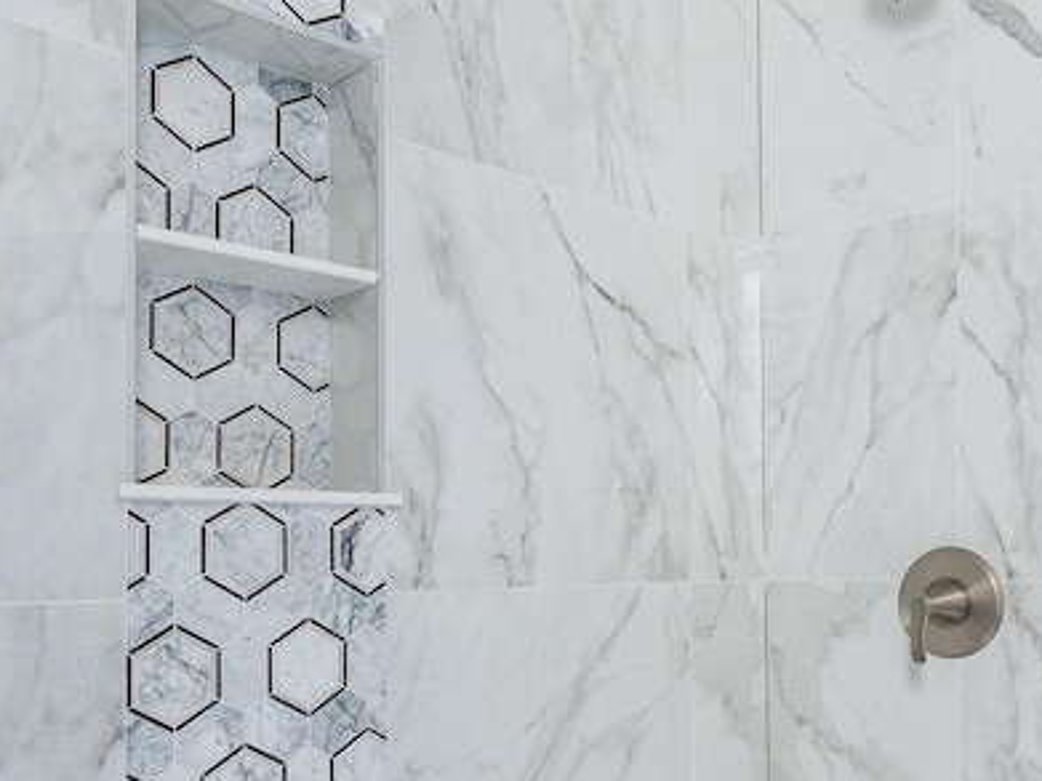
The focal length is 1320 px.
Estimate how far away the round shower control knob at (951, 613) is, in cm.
177.0
